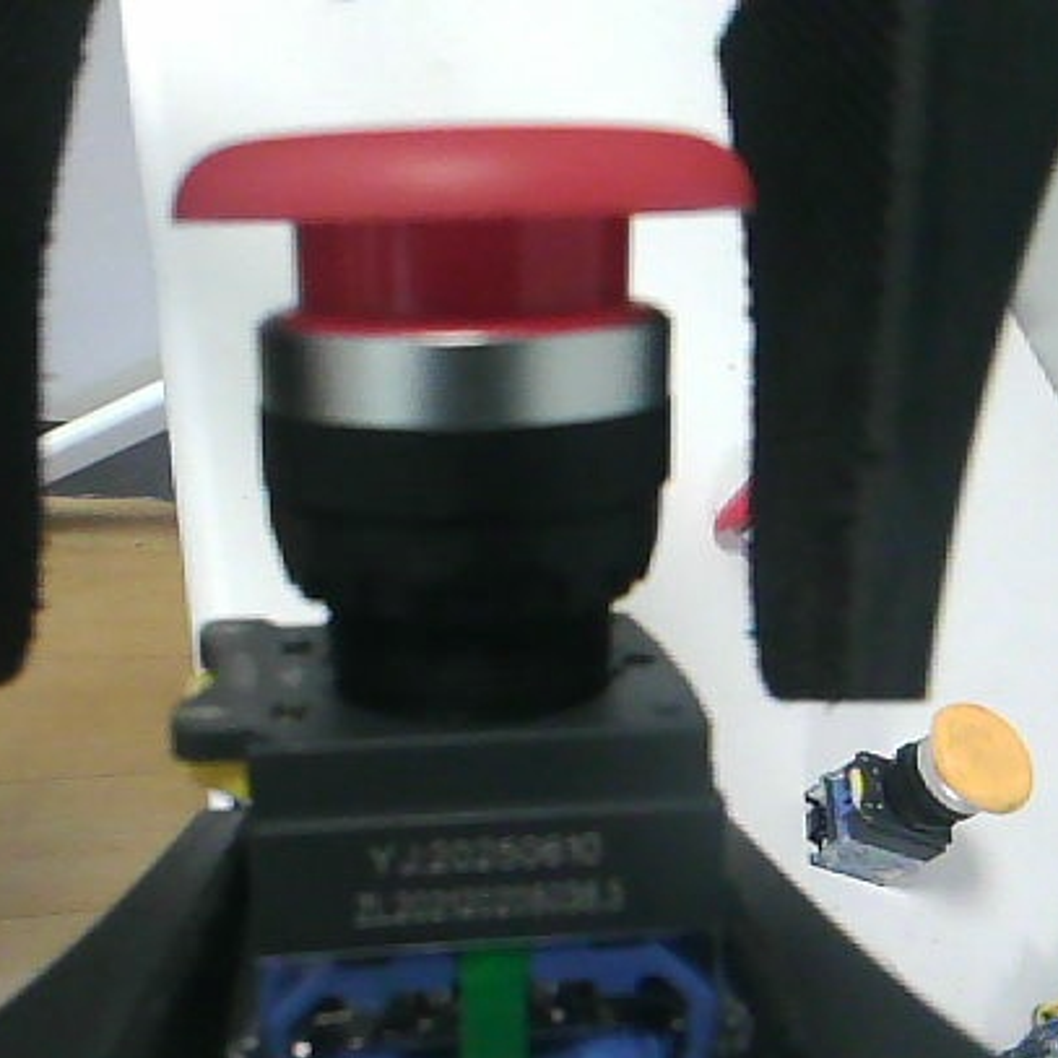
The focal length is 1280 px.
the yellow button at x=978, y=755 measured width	34 mm.
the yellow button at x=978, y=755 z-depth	423 mm.
